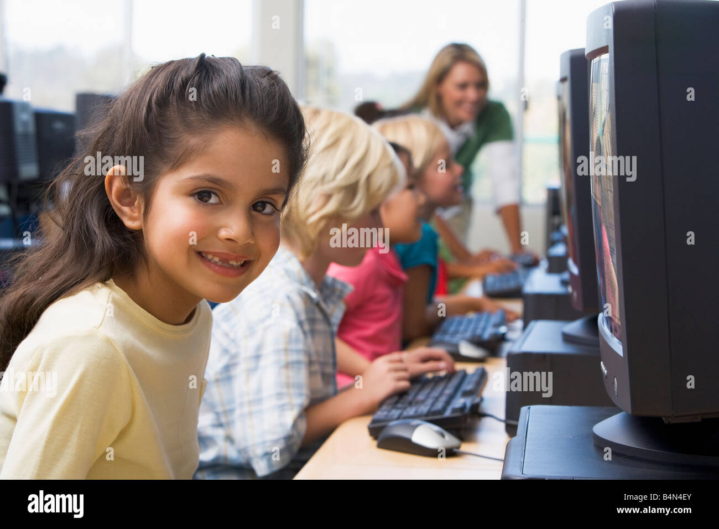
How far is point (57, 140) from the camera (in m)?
2.55
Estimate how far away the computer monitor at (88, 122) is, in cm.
191.5
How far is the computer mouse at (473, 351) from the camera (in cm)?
169.5
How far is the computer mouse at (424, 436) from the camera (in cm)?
107.8
